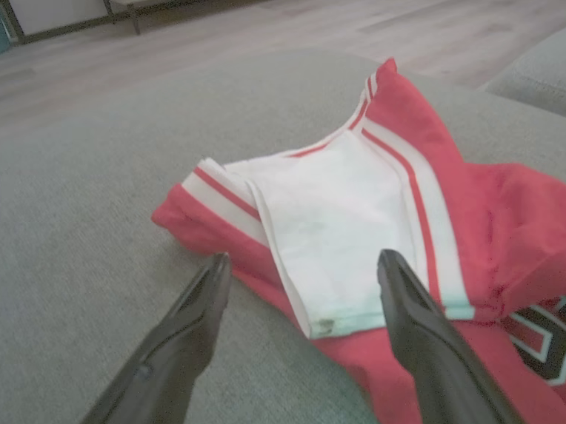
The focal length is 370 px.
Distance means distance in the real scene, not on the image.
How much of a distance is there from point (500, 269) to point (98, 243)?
20.7cm

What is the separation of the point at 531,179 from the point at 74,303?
221 millimetres

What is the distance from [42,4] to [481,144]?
2.269 metres

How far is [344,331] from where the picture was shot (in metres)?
0.133

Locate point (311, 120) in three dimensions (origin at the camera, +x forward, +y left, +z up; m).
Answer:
(0.300, -0.023, 0.074)

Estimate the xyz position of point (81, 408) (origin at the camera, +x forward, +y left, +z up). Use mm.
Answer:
(150, 85, -83)

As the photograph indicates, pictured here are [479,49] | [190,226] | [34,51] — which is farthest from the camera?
[34,51]

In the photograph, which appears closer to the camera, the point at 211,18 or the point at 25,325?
the point at 25,325

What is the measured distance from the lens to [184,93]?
376 millimetres

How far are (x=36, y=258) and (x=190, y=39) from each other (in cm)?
178.2

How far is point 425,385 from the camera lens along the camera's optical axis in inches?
2.82

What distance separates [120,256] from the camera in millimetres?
208

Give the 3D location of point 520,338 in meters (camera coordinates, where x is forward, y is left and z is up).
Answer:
(0.128, -0.088, -0.047)

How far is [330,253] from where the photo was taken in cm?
15.9

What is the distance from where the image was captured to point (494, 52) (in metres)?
1.454

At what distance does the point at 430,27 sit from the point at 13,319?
6.542 feet

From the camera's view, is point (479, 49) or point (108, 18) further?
point (108, 18)

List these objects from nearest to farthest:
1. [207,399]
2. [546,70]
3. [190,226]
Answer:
[207,399], [190,226], [546,70]

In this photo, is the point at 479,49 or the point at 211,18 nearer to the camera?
the point at 479,49

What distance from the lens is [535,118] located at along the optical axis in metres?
0.292

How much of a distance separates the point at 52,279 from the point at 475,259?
0.705ft

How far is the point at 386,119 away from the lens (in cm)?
23.0

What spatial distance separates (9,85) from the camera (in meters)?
1.486
